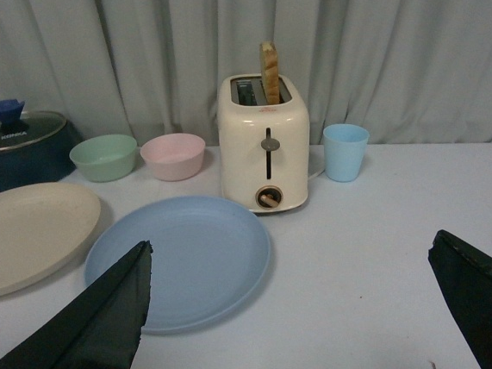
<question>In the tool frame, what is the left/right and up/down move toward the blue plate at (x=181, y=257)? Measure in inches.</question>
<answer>Left by 3.9in and down by 10.2in.</answer>
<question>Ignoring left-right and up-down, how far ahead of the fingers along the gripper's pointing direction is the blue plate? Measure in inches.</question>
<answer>10.0in.</answer>
